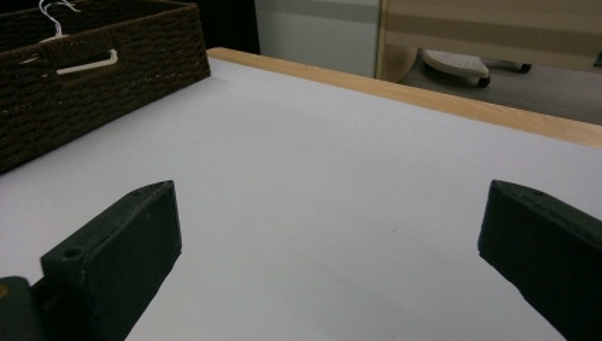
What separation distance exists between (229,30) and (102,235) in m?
1.562

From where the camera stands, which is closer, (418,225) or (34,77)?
(418,225)

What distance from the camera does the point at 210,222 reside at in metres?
0.294

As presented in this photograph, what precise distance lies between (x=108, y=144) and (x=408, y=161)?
0.385 meters

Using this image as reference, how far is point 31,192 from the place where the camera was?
34.7cm

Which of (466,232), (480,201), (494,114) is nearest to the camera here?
(466,232)

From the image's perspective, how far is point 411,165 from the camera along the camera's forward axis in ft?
1.106

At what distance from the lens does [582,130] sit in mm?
389

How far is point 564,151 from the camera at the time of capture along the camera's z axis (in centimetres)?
33.6

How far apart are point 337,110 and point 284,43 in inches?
54.42

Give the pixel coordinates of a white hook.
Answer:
(58, 31)

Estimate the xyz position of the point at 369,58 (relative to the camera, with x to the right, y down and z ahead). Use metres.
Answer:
(0.340, -0.545, 1.509)

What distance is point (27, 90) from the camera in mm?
363

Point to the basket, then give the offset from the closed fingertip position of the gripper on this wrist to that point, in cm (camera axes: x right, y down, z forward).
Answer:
[100, 78], offset (-28.3, -13.2, 30.7)

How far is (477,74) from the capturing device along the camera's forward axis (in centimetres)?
164.5

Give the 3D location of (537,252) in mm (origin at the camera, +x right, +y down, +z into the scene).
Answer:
(58, 20, 74)

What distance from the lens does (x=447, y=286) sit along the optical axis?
9.01 inches

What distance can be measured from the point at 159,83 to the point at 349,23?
3.946ft

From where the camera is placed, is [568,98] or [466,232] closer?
[466,232]
